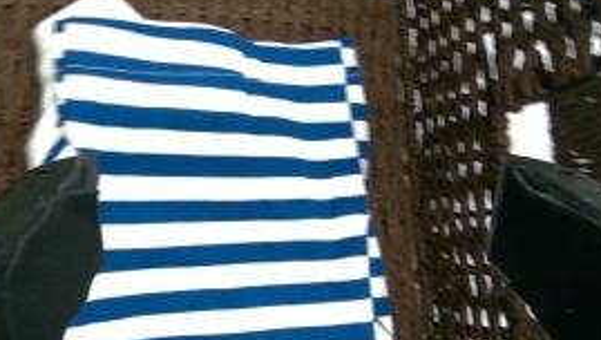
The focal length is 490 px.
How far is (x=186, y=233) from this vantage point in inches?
7.59

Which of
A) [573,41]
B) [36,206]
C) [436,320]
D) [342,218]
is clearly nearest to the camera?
[36,206]

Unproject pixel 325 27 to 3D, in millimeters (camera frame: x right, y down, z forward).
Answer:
(12, -73, 254)

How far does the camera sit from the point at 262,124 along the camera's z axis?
213 millimetres

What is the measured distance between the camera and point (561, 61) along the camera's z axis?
0.173m

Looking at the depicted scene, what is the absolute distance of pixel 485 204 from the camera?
20.9cm

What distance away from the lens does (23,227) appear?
0.070 metres

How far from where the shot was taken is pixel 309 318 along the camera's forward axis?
204 millimetres

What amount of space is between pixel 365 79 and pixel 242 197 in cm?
9.8

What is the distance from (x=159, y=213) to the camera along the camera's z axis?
0.622 feet

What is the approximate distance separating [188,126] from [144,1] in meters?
0.073

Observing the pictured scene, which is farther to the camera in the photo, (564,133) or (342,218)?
(342,218)

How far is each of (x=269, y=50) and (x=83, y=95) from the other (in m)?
0.086

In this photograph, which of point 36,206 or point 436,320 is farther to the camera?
point 436,320

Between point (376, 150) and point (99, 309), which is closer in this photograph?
point (99, 309)

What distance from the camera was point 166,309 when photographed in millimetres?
186

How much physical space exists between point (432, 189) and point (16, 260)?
0.683 feet

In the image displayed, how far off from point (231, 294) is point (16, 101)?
12.3cm

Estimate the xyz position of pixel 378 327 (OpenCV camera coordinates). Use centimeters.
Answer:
(3.4, 7.0, 21.6)

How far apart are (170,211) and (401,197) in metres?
0.122

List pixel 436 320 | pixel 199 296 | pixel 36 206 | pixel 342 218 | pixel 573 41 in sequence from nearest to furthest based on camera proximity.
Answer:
pixel 36 206 → pixel 573 41 → pixel 199 296 → pixel 342 218 → pixel 436 320

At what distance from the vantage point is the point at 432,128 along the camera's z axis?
0.815 ft

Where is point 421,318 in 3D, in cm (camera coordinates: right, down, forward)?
(6.0, 7.5, 24.8)
